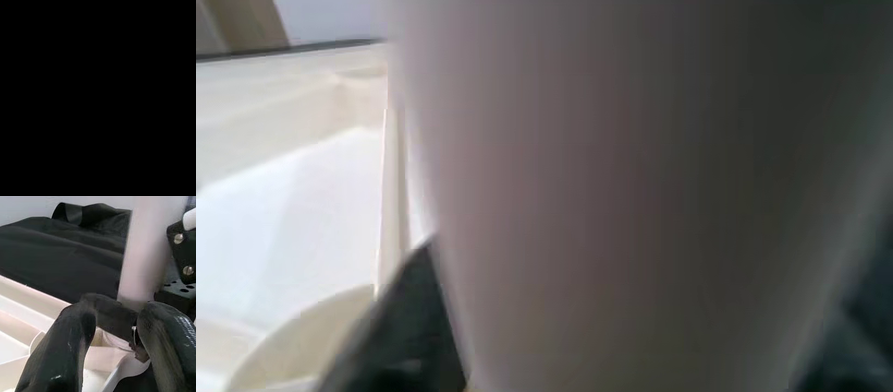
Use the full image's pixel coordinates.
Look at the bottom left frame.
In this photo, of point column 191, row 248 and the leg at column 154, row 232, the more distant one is the leg at column 154, row 232.
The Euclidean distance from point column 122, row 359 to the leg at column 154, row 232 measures 10.9 centimetres.
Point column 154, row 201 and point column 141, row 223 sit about 1.7 centimetres from each other.
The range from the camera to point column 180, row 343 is 6.3 centimetres.
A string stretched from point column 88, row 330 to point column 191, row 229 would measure 9.1 centimetres.
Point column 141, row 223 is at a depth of 15.3 centimetres.
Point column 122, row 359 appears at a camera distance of 18.7 centimetres.
